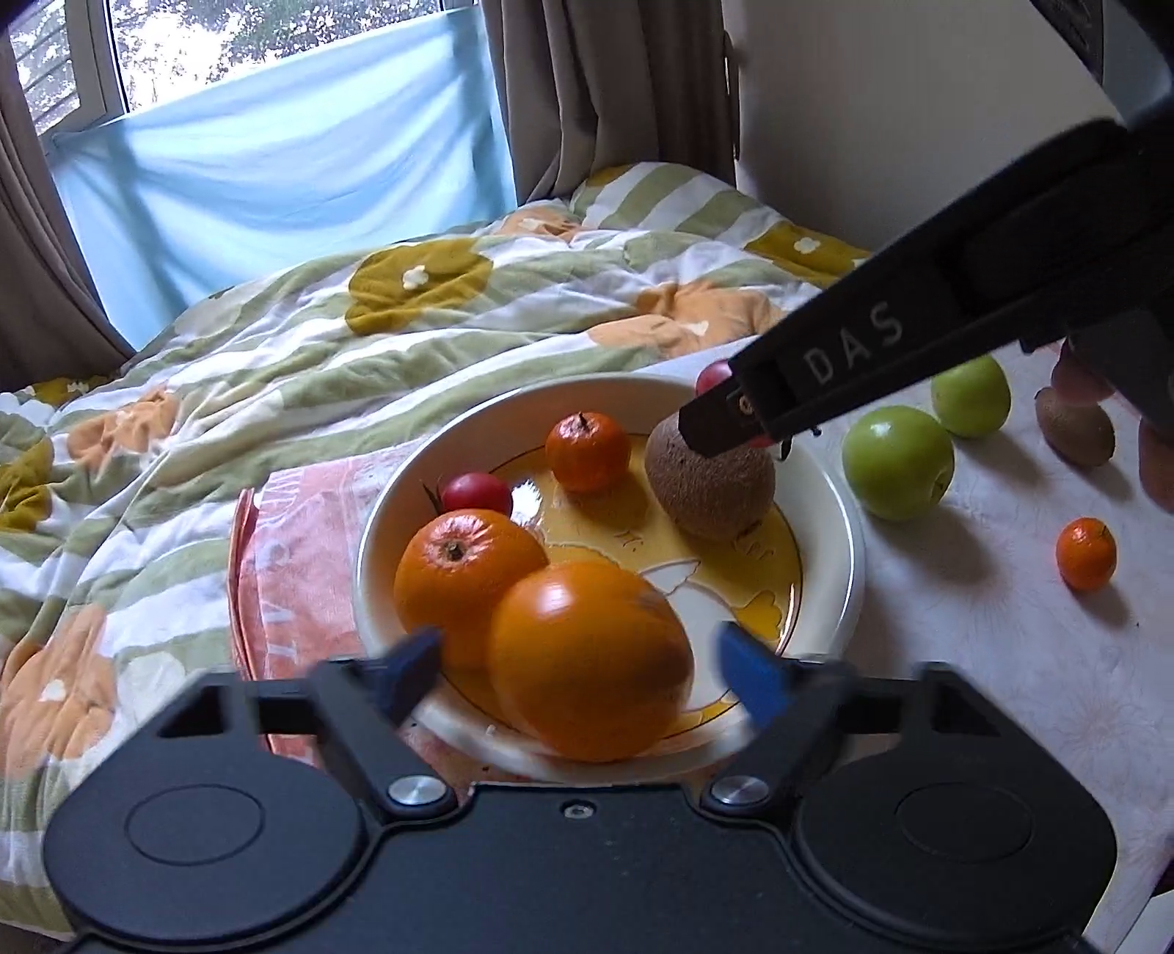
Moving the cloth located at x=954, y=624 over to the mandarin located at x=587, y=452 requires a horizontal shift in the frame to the left.
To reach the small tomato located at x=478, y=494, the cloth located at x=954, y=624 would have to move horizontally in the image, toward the left.
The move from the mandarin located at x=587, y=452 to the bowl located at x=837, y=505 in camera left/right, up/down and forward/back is 99 mm to the right, 24 mm down and 38 mm back.
